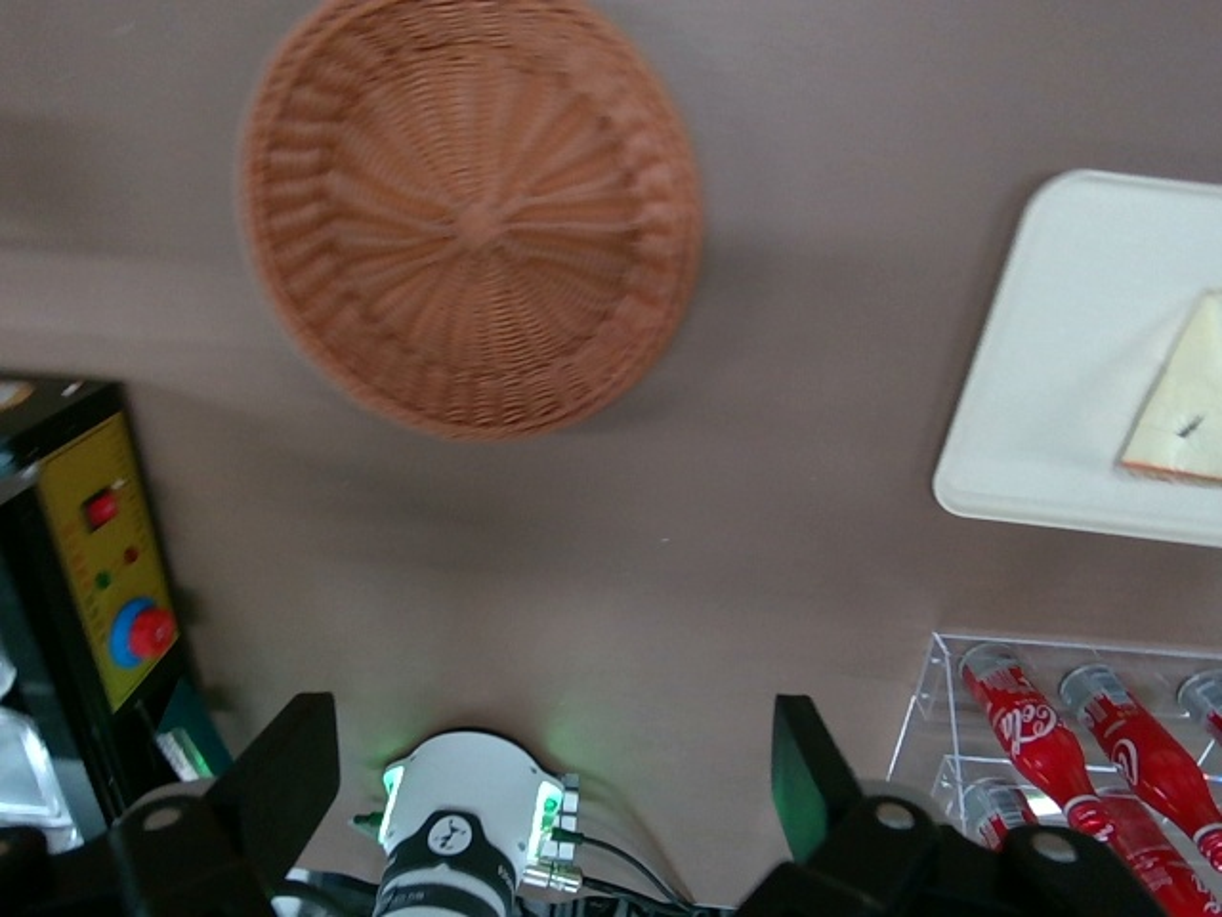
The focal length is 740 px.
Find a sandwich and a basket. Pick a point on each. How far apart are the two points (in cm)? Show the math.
Sandwich: pixel (1184, 392), depth ≈ 55.8 cm
Basket: pixel (468, 213), depth ≈ 51.1 cm
Gap across the image ≈ 54.7 cm
Depth gap = 55.8 - 51.1 = 4.7 cm
Straight-line distance = sqrt(gap across the image^2 + depth gap^2) = sqrt(54.7^2 + 4.7^2) = 54.9 cm
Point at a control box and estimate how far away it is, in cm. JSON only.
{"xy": [98, 554], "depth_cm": 57.0}
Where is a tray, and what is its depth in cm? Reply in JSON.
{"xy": [1070, 342], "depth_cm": 54.5}
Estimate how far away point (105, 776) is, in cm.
60.8
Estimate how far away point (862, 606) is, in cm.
66.0
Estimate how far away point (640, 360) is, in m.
0.514
